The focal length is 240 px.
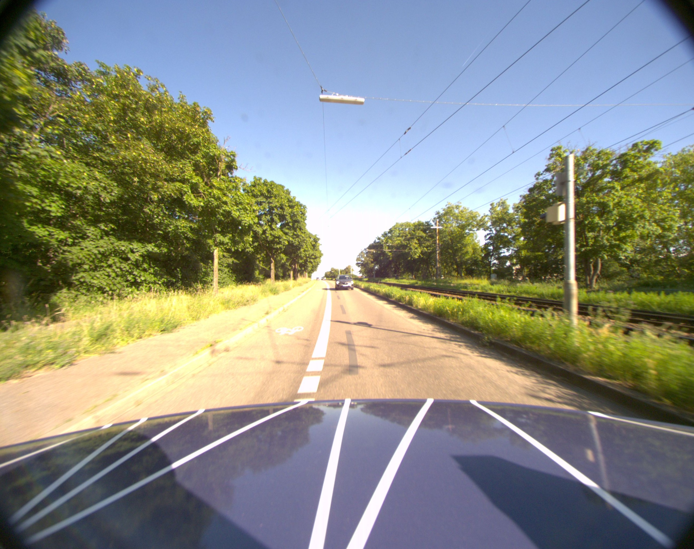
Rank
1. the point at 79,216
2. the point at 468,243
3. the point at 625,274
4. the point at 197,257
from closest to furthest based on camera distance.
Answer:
the point at 79,216, the point at 197,257, the point at 625,274, the point at 468,243

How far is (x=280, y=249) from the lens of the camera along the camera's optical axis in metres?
22.3

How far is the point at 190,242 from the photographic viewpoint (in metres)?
15.3

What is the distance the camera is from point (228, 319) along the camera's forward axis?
8.92m

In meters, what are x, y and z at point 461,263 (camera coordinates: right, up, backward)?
(20.38, 2.40, -43.93)

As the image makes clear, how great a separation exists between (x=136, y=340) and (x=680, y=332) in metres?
14.6

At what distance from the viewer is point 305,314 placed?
416 inches

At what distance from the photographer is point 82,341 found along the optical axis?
16.8 feet

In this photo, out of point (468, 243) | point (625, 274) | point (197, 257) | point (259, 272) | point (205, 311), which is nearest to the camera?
point (205, 311)

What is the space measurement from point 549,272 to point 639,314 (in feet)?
83.4

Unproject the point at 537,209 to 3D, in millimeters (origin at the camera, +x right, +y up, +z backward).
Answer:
(14165, 5032, -18249)

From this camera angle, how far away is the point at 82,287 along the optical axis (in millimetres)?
9873

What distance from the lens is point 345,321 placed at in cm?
973

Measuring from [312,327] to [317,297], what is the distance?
1075 cm

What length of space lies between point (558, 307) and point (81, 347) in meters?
17.2

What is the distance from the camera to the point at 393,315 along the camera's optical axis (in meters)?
11.1

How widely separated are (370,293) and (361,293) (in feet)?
15.8

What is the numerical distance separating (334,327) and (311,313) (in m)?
3.08

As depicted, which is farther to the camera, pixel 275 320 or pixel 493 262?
pixel 493 262

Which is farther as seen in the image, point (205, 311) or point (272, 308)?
point (272, 308)

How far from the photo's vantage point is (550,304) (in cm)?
1242

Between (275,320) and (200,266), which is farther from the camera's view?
(200,266)

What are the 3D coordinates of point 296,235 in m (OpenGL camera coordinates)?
(-4.75, 3.86, -22.46)
